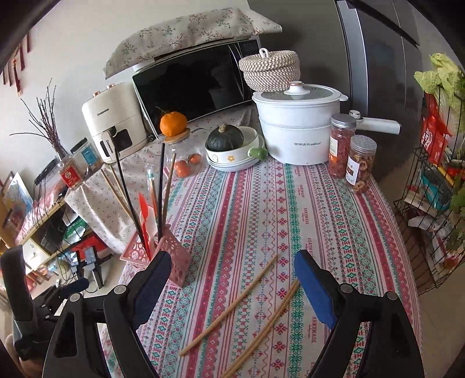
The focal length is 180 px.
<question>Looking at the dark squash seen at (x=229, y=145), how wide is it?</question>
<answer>10 centimeters.</answer>
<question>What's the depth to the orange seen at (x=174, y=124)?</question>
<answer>44 centimeters.</answer>
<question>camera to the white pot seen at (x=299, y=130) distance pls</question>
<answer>35 centimeters.</answer>
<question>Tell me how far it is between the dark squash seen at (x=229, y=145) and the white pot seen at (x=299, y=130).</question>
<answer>18 centimeters.</answer>
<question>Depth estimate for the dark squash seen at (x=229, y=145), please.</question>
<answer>44 centimeters.</answer>
